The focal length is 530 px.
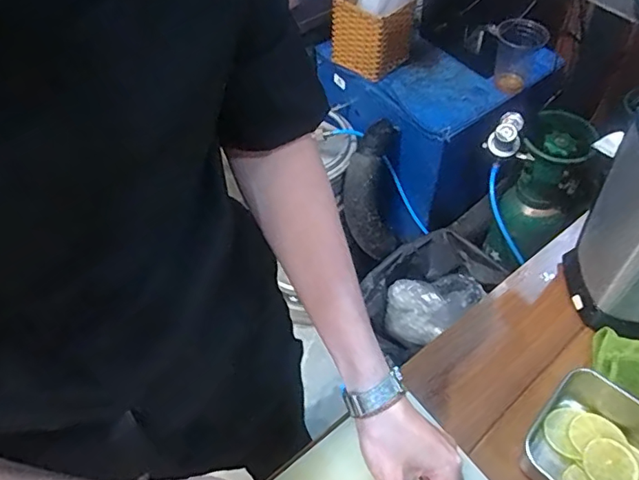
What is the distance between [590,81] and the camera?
41.03 inches

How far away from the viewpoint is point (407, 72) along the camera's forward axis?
43.70 inches

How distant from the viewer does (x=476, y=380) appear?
0.522 m

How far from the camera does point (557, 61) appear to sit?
1.088m

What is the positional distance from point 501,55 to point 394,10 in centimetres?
23.7

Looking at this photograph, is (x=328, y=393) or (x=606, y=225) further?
(x=328, y=393)

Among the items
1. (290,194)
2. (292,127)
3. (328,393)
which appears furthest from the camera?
(328,393)

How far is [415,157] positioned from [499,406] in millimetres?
659

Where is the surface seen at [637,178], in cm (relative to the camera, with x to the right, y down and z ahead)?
(27.3, -5.3, 43.3)

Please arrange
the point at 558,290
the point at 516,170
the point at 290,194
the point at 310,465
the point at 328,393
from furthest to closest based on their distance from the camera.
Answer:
the point at 328,393
the point at 516,170
the point at 558,290
the point at 310,465
the point at 290,194

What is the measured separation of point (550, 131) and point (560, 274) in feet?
1.592

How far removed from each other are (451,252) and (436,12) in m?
0.534

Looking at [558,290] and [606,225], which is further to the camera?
[558,290]

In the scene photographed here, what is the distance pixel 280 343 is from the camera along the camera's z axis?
55.1 cm

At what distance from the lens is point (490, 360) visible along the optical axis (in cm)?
53.3

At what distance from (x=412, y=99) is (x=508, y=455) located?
0.760m

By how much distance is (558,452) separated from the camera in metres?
0.468

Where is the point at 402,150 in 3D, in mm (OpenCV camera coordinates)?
(175, -189, 1090)

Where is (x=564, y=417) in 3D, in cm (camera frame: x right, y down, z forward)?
(23.1, 16.7, 48.5)

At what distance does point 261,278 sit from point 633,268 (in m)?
0.348

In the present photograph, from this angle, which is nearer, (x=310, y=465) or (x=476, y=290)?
(x=310, y=465)

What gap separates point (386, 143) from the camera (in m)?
1.074

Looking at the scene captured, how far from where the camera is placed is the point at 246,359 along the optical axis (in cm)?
47.4
